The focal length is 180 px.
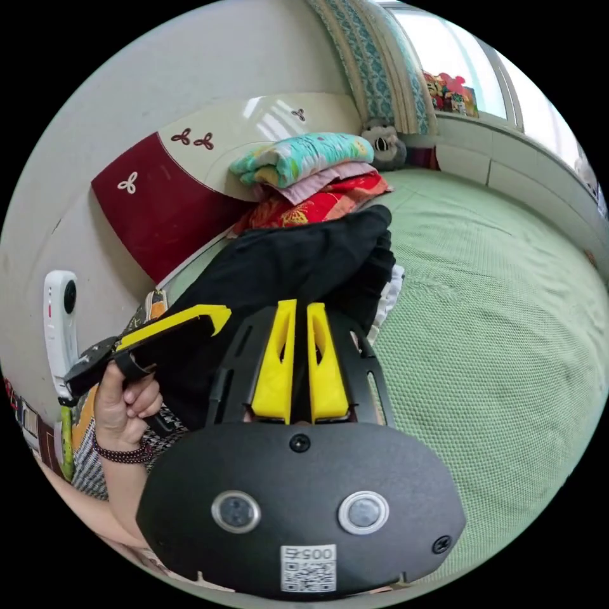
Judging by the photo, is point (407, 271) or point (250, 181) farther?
point (250, 181)

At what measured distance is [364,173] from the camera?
70.2cm

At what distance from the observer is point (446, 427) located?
196 mm

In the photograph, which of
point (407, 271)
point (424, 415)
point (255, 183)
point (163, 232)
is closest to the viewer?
point (424, 415)

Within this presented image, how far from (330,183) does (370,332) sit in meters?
0.659

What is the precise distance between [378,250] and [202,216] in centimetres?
79.1

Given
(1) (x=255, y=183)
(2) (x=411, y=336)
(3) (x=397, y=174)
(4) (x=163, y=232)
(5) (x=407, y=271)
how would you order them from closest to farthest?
(2) (x=411, y=336)
(5) (x=407, y=271)
(4) (x=163, y=232)
(1) (x=255, y=183)
(3) (x=397, y=174)

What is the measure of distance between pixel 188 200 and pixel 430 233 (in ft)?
3.154

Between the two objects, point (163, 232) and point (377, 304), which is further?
point (163, 232)

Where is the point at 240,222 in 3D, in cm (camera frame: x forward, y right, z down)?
(73.1, -30.9, -39.9)

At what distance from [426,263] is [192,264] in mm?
900

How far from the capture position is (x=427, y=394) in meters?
0.238

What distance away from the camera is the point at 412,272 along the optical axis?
1.311 ft

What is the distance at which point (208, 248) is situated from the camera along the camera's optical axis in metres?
0.735

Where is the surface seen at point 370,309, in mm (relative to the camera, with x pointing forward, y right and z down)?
(219, 81, 0)

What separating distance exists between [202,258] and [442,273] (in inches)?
35.25

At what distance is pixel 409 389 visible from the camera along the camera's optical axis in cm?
25.4

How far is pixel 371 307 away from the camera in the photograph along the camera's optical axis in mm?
219

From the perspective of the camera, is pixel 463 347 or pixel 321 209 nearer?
pixel 463 347

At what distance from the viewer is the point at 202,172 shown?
55.1 centimetres

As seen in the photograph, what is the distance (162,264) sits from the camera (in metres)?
0.637

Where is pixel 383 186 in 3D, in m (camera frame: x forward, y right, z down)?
(0.682, 0.362, -0.582)

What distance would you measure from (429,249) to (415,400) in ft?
1.387
